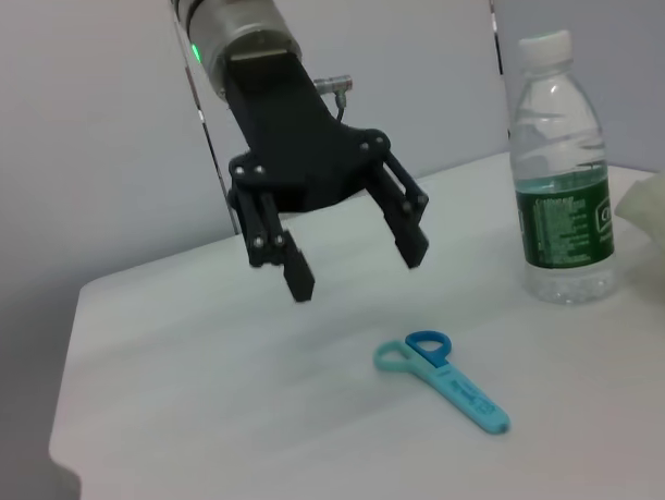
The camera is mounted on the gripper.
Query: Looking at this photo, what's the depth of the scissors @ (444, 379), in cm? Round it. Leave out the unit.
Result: 39
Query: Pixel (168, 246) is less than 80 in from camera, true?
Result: yes
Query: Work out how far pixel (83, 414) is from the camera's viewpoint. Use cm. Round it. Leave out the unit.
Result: 47
